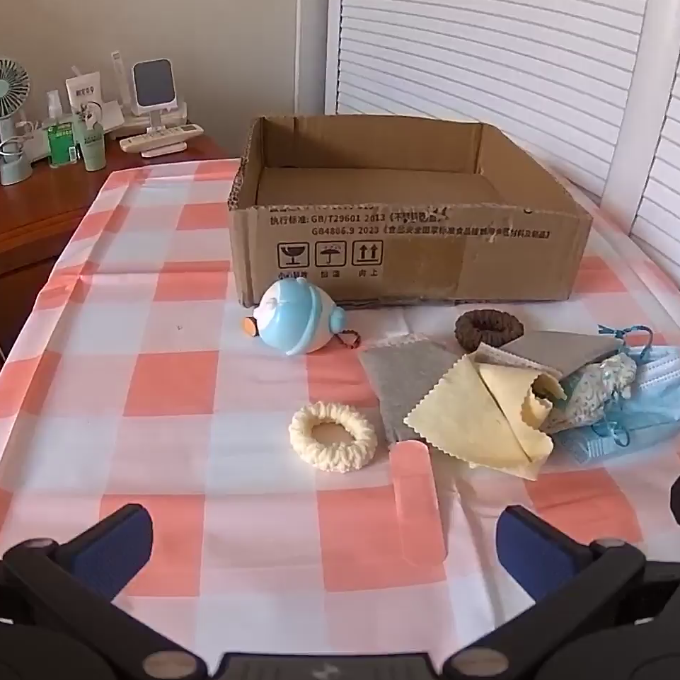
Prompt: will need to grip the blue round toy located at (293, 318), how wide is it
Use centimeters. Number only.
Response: 4.8

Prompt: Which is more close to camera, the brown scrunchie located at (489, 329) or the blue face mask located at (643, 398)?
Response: blue face mask

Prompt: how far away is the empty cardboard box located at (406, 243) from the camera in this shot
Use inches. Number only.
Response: 13.3

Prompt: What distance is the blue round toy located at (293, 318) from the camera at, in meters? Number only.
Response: 0.308

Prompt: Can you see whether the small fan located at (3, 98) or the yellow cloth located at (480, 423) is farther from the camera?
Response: small fan

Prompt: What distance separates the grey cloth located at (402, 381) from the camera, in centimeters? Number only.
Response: 29.7

